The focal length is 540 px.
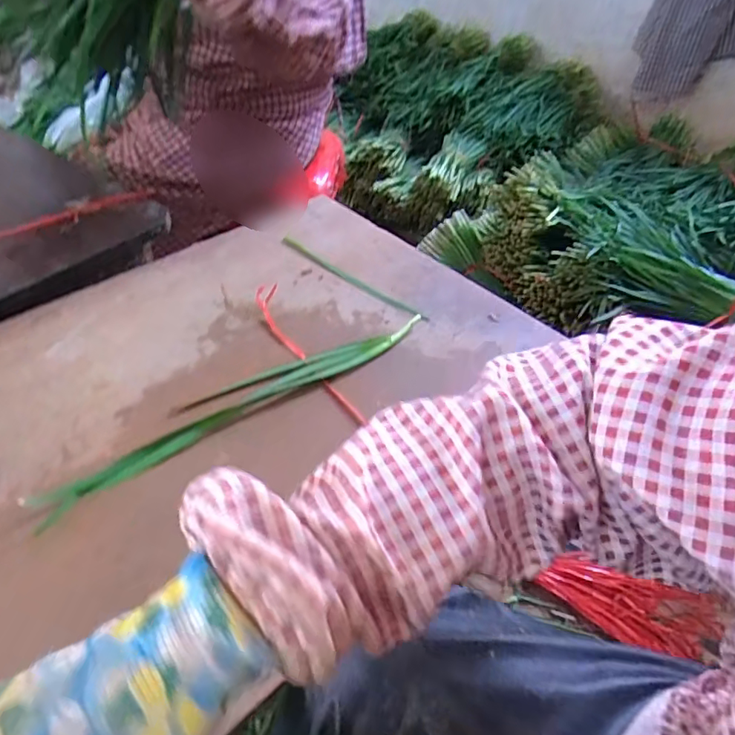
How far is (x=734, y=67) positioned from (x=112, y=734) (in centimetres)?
164.1

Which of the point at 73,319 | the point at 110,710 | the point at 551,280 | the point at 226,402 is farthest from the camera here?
the point at 551,280

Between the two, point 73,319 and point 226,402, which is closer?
point 226,402

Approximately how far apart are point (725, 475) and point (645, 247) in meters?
0.796

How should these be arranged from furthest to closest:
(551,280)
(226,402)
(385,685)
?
(551,280) → (226,402) → (385,685)

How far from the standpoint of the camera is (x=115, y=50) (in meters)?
0.634

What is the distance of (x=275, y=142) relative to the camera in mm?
867

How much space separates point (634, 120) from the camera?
1.417 meters

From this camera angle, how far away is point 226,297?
61.0 cm

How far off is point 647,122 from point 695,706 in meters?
1.462

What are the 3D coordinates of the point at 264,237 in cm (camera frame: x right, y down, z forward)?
(-13.1, -16.6, 68.9)

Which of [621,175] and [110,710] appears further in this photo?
[621,175]

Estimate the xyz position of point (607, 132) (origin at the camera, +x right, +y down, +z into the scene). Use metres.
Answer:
(0.607, -0.594, 1.372)

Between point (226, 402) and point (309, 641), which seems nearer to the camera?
point (309, 641)

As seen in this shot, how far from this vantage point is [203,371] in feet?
1.763

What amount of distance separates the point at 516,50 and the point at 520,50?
28mm

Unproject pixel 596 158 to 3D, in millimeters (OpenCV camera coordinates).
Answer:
(558, -509, 1322)

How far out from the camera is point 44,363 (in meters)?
0.528

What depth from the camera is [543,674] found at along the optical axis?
1.076ft

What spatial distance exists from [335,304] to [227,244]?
175 mm

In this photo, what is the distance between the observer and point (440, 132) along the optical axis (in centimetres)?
123.8

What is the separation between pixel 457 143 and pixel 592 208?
39.2 centimetres

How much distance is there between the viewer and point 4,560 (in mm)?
402
